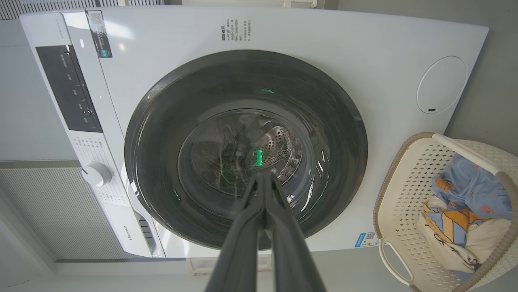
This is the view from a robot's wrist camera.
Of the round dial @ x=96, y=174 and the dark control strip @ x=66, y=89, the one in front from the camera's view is the dark control strip.
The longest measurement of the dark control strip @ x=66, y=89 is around 5.6 in.
